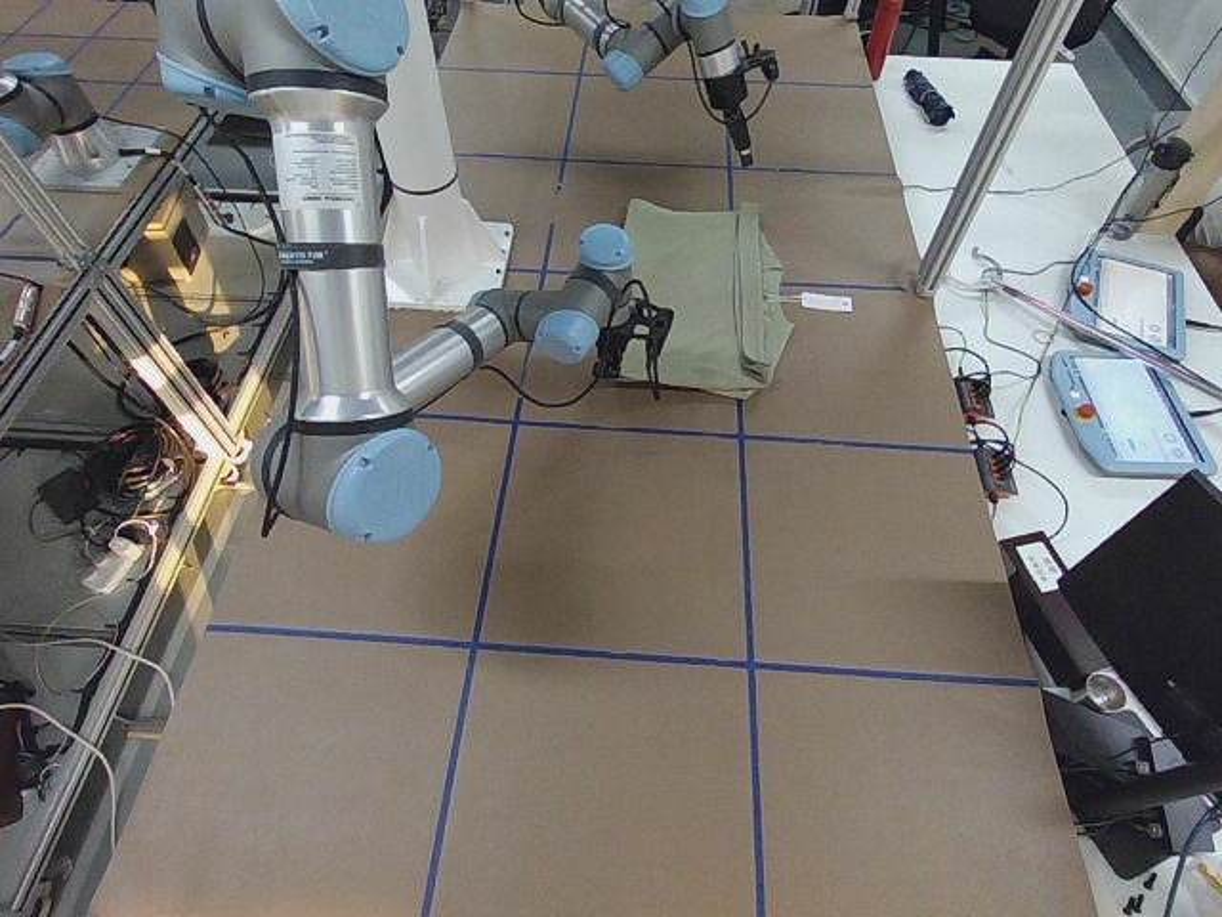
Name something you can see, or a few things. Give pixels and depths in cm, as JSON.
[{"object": "olive green long-sleeve shirt", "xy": [716, 272], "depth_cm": 146.8}, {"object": "dark blue folded cloth", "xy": [932, 104], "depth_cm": 197.7}, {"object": "grey water bottle", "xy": [1167, 159], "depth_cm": 157.0}, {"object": "aluminium frame post", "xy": [1049, 31], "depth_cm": 101.5}, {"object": "white power strip", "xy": [119, 554], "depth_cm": 185.4}, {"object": "metal cane rod", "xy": [997, 279], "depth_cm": 162.2}]
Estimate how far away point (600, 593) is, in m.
1.063
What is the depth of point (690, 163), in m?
1.700
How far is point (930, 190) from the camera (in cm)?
181.7
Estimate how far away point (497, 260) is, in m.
1.464
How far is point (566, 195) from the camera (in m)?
1.626
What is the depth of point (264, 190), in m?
0.645
